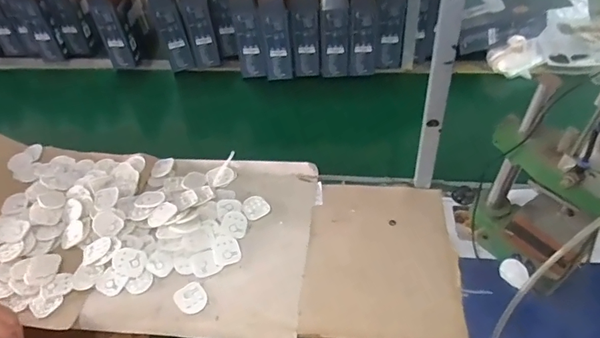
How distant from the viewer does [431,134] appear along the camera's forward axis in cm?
81.1

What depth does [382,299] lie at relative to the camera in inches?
30.68

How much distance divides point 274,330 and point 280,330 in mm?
10

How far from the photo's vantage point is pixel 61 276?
2.704 feet

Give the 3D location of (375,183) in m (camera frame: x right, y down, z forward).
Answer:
(0.162, 0.031, 0.943)

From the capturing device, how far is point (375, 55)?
1.155 m

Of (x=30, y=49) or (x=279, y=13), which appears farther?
(x=30, y=49)

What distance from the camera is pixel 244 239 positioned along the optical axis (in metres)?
0.855

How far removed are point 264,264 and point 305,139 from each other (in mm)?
714

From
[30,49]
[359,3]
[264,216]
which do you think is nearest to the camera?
[264,216]

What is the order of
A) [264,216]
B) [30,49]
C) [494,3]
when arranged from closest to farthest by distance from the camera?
[264,216] → [494,3] → [30,49]

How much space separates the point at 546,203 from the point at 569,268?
107mm

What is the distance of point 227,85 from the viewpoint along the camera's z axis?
1.357 meters

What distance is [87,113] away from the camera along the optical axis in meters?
1.561

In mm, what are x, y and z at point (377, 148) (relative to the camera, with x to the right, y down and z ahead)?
(260, -69, 1486)

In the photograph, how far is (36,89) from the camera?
1.509m

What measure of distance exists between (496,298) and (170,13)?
3.346 feet

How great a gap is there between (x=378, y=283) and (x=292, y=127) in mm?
758

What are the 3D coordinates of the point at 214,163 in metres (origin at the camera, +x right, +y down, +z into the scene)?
(-0.193, -0.011, 0.998)

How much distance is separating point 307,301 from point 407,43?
740mm

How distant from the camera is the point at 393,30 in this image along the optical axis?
1.136 metres

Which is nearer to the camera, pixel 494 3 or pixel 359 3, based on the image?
pixel 359 3

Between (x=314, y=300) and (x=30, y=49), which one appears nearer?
(x=314, y=300)
